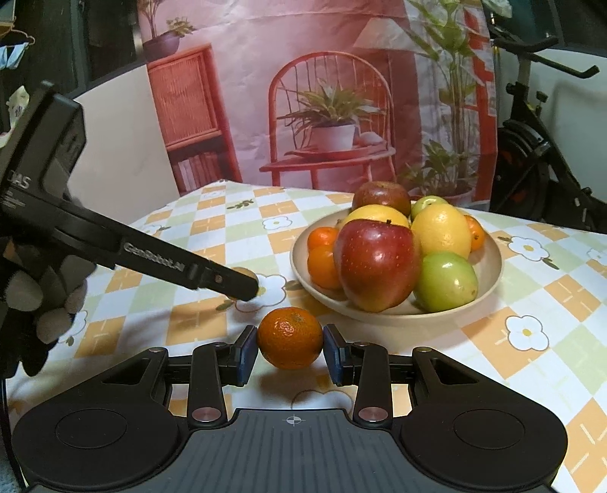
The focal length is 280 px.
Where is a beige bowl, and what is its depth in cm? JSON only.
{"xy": [488, 262], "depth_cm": 21.1}
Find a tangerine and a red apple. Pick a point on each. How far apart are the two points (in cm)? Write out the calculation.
Tangerine: pixel (289, 334), depth ≈ 12.4 cm
Red apple: pixel (378, 257), depth ≈ 15.4 cm
Difference in the image plane ≈ 6.1 cm
Depth difference = 15.4 - 12.4 = 3.0 cm
Straight-line distance = √(difference in the image plane² + depth difference²) = √(6.1² + 3.0²) = 6.8 cm
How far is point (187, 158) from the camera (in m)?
0.802
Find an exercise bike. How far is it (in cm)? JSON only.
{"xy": [523, 192], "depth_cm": 86.5}
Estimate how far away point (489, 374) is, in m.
0.139
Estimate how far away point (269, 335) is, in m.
0.126
